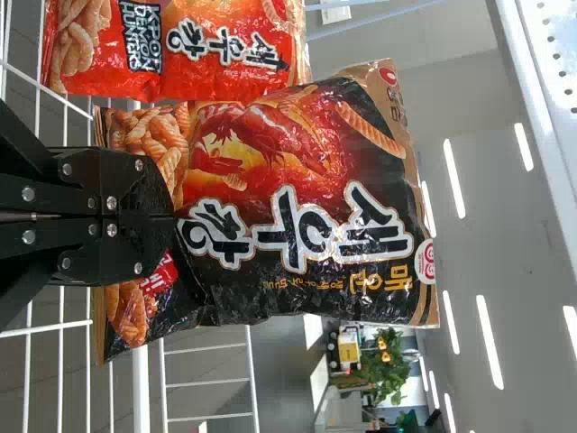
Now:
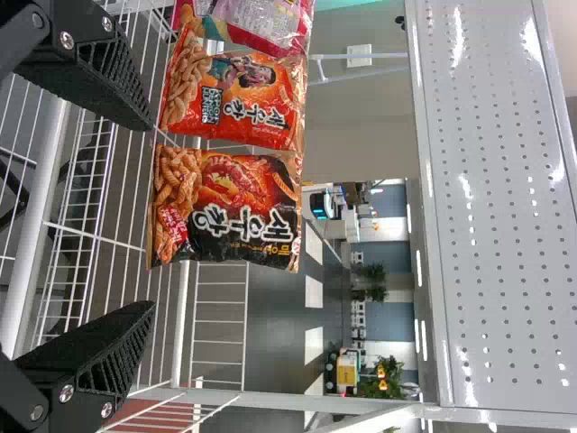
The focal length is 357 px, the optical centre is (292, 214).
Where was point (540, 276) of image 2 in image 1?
out of view
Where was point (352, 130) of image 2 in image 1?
hidden
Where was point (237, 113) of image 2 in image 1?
[192, 46]
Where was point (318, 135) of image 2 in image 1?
hidden
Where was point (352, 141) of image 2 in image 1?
hidden
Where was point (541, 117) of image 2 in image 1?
out of view
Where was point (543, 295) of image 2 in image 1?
out of view
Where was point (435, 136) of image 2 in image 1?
[541, 51]
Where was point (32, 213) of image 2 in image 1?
out of view
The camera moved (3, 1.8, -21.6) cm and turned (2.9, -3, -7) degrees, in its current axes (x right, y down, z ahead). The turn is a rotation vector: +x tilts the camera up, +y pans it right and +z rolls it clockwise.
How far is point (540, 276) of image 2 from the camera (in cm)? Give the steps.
Same point in image 1: out of view, so can't triangulate
Estimated depth ≈ 41.9 cm
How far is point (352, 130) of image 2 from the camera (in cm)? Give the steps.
Same point in image 1: hidden, so can't triangulate
Estimated depth ≈ 167.9 cm
